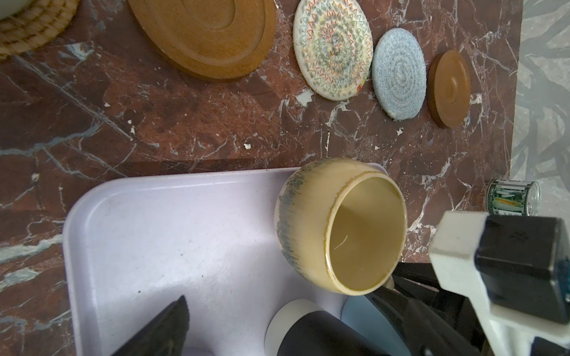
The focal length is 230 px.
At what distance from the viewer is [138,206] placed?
174 millimetres

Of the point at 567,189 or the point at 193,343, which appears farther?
the point at 567,189

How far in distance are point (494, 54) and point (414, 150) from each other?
30.3 centimetres

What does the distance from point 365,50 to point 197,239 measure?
0.842 feet

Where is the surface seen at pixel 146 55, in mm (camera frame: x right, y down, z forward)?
(-99, -82, 173)

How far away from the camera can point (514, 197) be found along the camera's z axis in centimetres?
42.3

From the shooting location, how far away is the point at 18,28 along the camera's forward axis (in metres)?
0.139

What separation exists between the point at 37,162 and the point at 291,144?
182 mm

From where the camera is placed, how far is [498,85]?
45.4cm

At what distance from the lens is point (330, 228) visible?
0.148 meters

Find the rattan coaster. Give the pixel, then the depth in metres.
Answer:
(35,28), 0.142 metres

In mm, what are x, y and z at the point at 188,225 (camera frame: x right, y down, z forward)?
(-77, 36, 191)

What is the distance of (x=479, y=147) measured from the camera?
0.432 m

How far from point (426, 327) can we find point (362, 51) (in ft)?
0.865

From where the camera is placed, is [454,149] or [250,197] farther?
[454,149]

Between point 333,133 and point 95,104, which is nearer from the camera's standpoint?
point 95,104

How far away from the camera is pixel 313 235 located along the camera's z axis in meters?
0.154

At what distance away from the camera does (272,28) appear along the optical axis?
0.673ft
